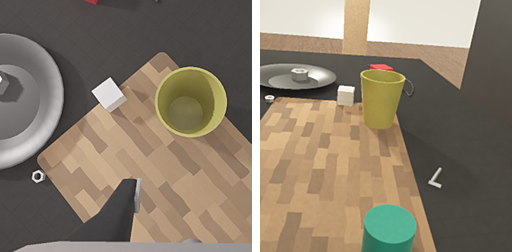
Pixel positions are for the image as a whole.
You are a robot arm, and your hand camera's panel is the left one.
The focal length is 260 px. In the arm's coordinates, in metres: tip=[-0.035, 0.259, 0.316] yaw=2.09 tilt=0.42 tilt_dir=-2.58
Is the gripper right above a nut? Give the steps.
Nut: pixel (35, 174)
Spot straight below the gripper: (181, 161)
Error right in the picture ≈ -0.221 m
Error up in the picture ≈ -0.020 m
Picture right, in the arm's axes = (cos(yaw), sin(yaw)) = (cos(2.09), sin(2.09)) = (-0.496, 0.868)
Picture up, in the arm's axes = (-sin(yaw), cos(yaw)) = (-0.868, -0.496)
Move = error right × picture right + error up × picture up = -0.221 × (-0.496, 0.868) + (-0.020) × (-0.868, -0.496) = (0.127, -0.182) m
Target = tip + move = (-0.035, 0.259) + (0.127, -0.182) = (0.092, 0.077) m
Distance to move = √(0.127² + (-0.182)²) = 0.222 m
Lined up (within 0.02 m)? 0.222 ≥ 0.02, so no
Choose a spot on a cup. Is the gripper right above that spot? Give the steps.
Cup: pixel (190, 102)
Spot straight below the gripper: (181, 161)
Error right in the picture ≈ 0.015 m
Error up in the picture ≈ 0.091 m
Picture right, in the arm's axes = (cos(yaw), sin(yaw)) = (cos(2.09), sin(2.09)) = (-0.496, 0.868)
Picture up, in the arm's axes = (-sin(yaw), cos(yaw)) = (-0.868, -0.496)
Move = error right × picture right + error up × picture up = 0.015 × (-0.496, 0.868) + 0.091 × (-0.868, -0.496) = (-0.086, -0.032) m
Target = tip + move = (-0.035, 0.259) + (-0.086, -0.032) = (-0.121, 0.227) m
Distance to move = √((-0.086)² + (-0.032)²) = 0.092 m
Lined up (within 0.02 m)? 0.092 ≥ 0.02, so no
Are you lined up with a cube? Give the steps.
Cube: pixel (109, 95)
Spot straight below the gripper: (181, 161)
Error right in the picture ≈ -0.104 m
Error up in the picture ≈ 0.095 m
Picture right, in the arm's axes = (cos(yaw), sin(yaw)) = (cos(2.09), sin(2.09)) = (-0.496, 0.868)
Picture up, in the arm's axes = (-sin(yaw), cos(yaw)) = (-0.868, -0.496)
Move = error right × picture right + error up × picture up = -0.104 × (-0.496, 0.868) + 0.095 × (-0.868, -0.496) = (-0.031, -0.137) m
Target = tip + move = (-0.035, 0.259) + (-0.031, -0.137) = (-0.066, 0.122) m
Distance to move = √((-0.031)² + (-0.137)²) = 0.140 m
Lined up (within 0.02 m)? 0.140 ≥ 0.02, so no
